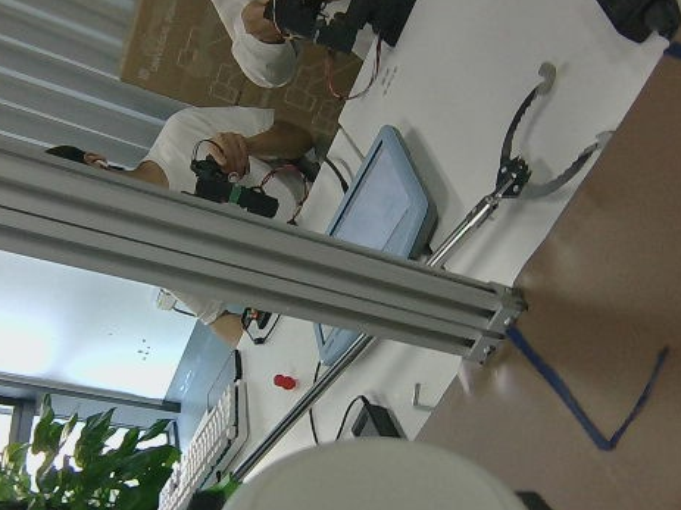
- Could you estimate how far the point at (330, 260) is from the camera? Answer in inches.
- Approx. 19.6 inches
- In three-dimensional space, how far apart are the point at (330, 260) and the point at (511, 210)? Answer in inches.
- Approx. 12.3 inches
- Say which is more distant from the camera: the point at (553, 463) or the point at (522, 112).
- The point at (522, 112)
- Range to the point at (511, 210)? Answer in inches.
- Approx. 29.1 inches
- In three-dimensional space, how far apart are the point at (615, 334) and the point at (522, 112)? Answer in inches.
- Approx. 13.0 inches
- Give me the range from the camera to the point at (593, 476). Answer in inches.
- Approx. 18.6 inches
- What's the camera depth reading for the point at (152, 44)? Answer in inches.
- Approx. 107.3 inches
- what is distance of the point at (615, 334) to the camera
Answer in inches.
- Approx. 19.2 inches
